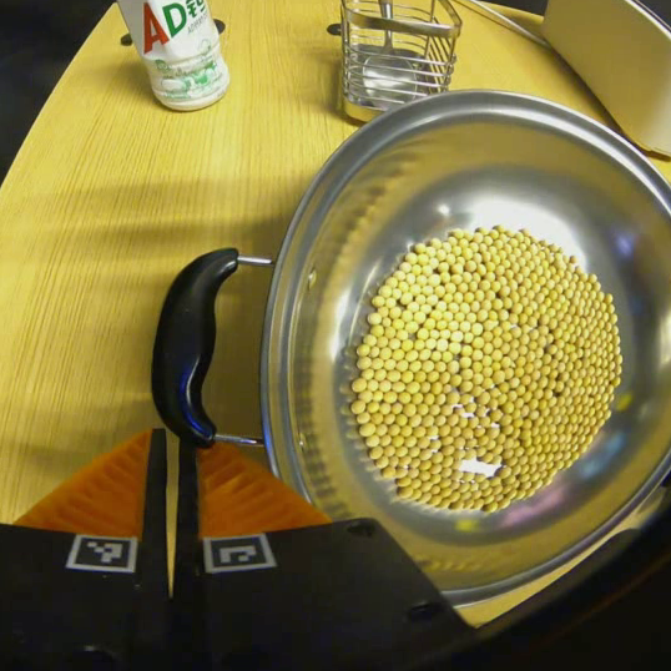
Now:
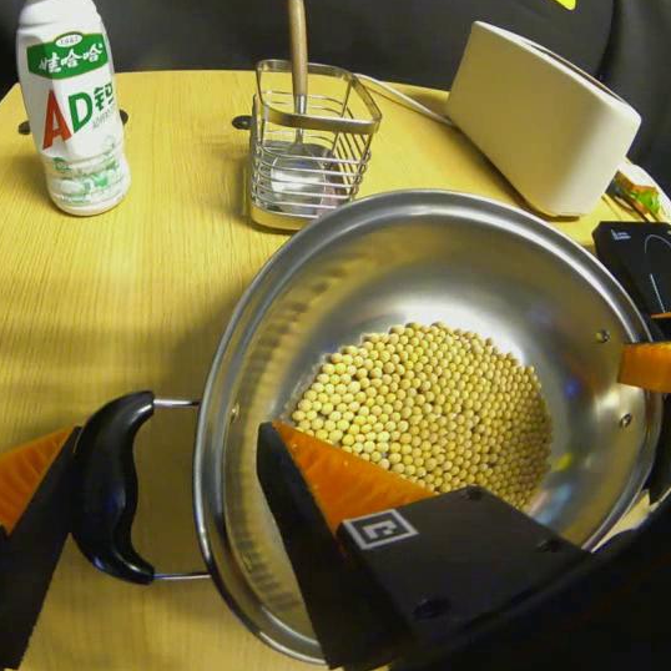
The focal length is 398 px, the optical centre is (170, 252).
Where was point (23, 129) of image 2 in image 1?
[125, 41]
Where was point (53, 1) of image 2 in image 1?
out of view
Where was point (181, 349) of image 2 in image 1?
[274, 226]
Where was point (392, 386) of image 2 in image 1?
[471, 285]
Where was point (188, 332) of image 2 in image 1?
[282, 210]
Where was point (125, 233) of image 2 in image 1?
[226, 125]
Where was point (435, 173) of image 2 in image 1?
[532, 89]
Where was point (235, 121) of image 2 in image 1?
[329, 29]
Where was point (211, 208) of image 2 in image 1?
[307, 104]
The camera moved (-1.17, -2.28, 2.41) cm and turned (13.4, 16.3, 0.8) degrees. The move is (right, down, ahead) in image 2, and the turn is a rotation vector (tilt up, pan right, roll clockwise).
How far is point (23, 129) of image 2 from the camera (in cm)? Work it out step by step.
In image 1: (125, 41)
Lens distortion: too large to triangulate
Estimated depth ≈ 37.3 cm
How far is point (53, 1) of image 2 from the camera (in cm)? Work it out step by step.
In image 1: out of view, so can't triangulate
Estimated depth ≈ 17.1 cm
